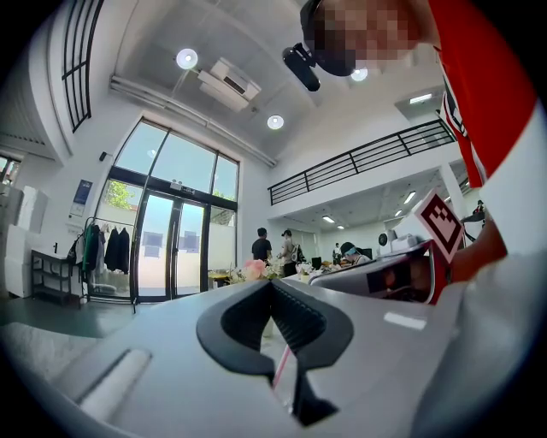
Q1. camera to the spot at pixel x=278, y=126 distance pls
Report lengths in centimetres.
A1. About 363.9 cm

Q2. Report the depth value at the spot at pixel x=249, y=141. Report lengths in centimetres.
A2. About 462.3 cm

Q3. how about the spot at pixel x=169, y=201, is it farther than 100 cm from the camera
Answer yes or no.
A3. Yes

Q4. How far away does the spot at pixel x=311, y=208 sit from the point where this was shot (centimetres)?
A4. About 395.3 cm

